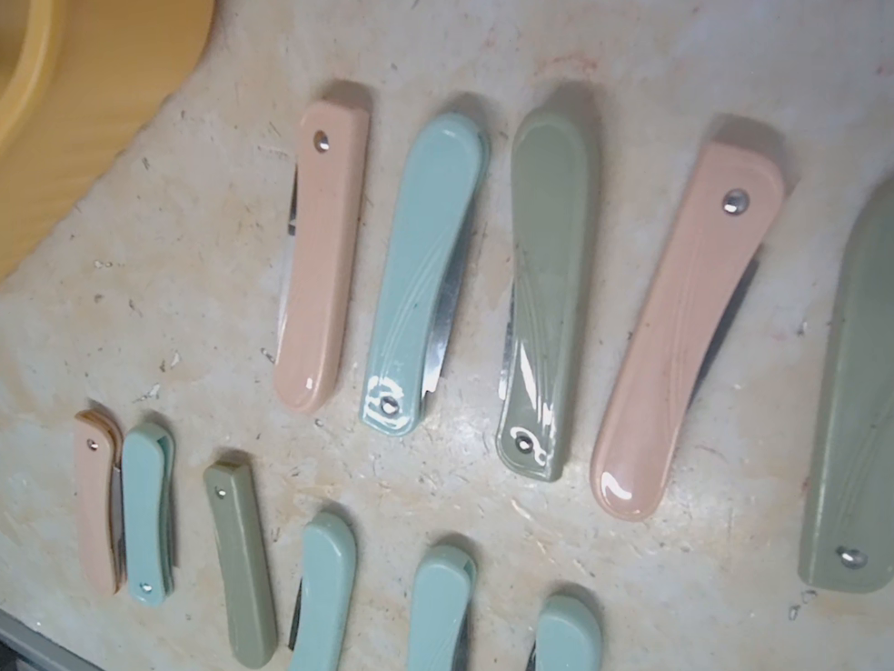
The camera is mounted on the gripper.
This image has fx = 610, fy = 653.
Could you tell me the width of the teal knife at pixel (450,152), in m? 0.024
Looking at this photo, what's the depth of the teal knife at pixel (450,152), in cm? 16.9
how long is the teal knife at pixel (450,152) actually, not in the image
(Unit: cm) 9.8
